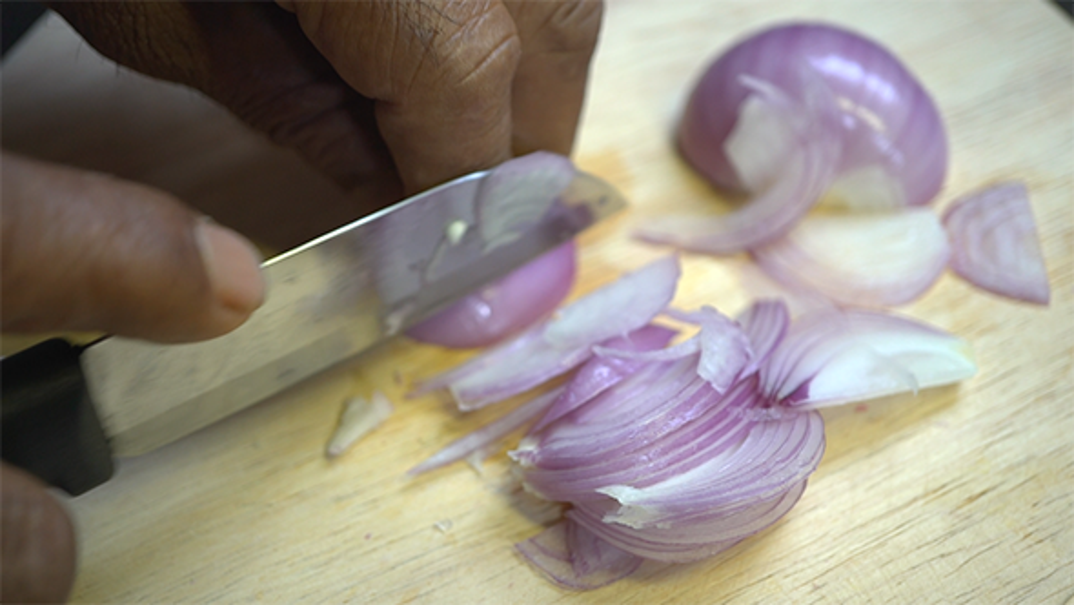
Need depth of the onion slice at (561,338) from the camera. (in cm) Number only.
20.2
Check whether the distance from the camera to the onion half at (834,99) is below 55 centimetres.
Yes
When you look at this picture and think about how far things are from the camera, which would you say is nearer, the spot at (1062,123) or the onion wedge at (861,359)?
onion wedge at (861,359)
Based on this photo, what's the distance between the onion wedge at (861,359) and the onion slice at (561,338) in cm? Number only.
5.1
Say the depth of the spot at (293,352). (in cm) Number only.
19.3
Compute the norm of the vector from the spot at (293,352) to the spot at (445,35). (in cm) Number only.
5.8
